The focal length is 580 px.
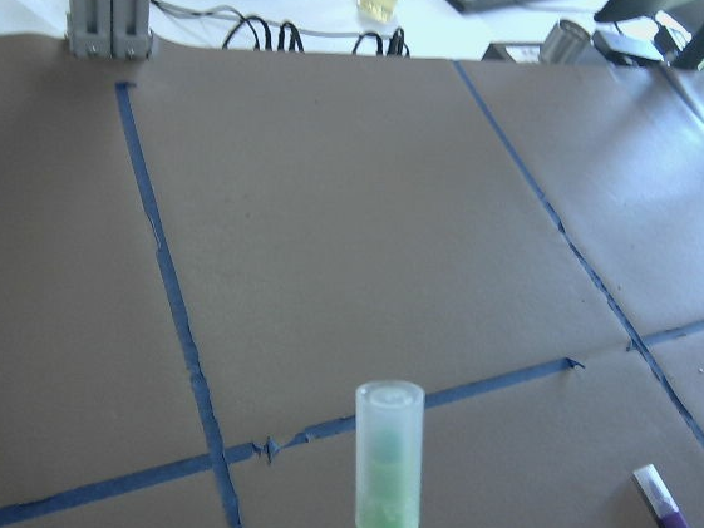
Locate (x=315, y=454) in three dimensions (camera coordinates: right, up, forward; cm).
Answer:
(-2.5, -13.0, 39.5)

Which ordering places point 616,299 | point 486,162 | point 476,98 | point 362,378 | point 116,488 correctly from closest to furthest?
point 116,488, point 362,378, point 616,299, point 486,162, point 476,98

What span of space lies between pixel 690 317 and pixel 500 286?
220mm

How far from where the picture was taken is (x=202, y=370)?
0.419 meters

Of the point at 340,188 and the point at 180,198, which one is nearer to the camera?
the point at 180,198

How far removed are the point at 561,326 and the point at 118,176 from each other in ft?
1.442

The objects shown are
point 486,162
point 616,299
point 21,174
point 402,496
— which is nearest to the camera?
point 402,496

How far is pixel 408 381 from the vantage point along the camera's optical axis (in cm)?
46.2

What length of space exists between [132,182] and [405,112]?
369 millimetres

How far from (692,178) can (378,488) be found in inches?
34.02

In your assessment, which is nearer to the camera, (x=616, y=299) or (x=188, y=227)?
(x=188, y=227)

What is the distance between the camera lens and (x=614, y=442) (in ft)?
1.547

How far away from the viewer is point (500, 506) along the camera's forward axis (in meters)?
0.403

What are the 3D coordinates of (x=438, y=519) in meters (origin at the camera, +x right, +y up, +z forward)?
(0.057, -0.170, 0.384)

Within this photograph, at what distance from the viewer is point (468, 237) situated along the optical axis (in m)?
0.619

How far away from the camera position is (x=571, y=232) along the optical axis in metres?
0.675

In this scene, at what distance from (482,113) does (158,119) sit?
0.433m

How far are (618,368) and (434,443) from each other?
216mm

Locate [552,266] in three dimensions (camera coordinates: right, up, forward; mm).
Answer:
(213, -3, 621)

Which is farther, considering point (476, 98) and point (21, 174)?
point (476, 98)

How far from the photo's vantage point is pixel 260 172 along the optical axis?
602 mm

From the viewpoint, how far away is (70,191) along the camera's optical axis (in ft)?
1.683

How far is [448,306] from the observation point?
1.758 feet
